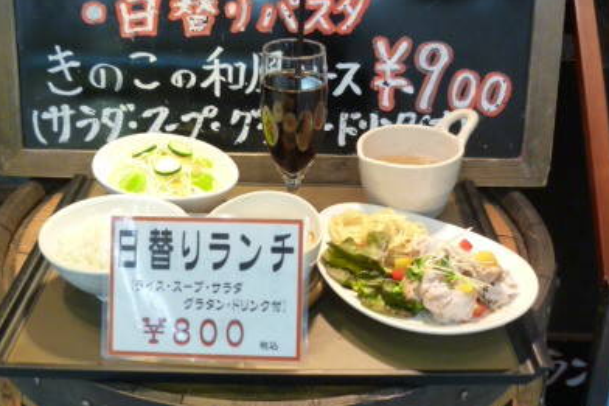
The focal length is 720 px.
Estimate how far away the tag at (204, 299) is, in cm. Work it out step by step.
Endpoints: (108, 289), (305, 289)
Real size ≈ 15.1 cm
Size in pixels = 305 - 108 = 197 px
Depth = focal length * real size / size in pixels = 720 * 15.1 / 197 = 55.2 cm
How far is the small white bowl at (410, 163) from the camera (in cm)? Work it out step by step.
Endpoints: (356, 156), (464, 156)
Real size ≈ 11.3 cm
Size in pixels = 464 - 356 = 108 px
Depth = focal length * real size / size in pixels = 720 * 11.3 / 108 = 75.3 cm
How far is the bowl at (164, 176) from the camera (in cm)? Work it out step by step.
Endpoints: (95, 153), (236, 187)
Real size ≈ 14.9 cm
Size in pixels = sqrt((236 - 95)^2 + (187 - 153)^2) = 145 px
Depth = focal length * real size / size in pixels = 720 * 14.9 / 145 = 74.0 cm
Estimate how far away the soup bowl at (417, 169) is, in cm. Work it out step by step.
Endpoints: (356, 156), (464, 156)
Real size ≈ 11.3 cm
Size in pixels = 464 - 356 = 108 px
Depth = focal length * real size / size in pixels = 720 * 11.3 / 108 = 75.3 cm
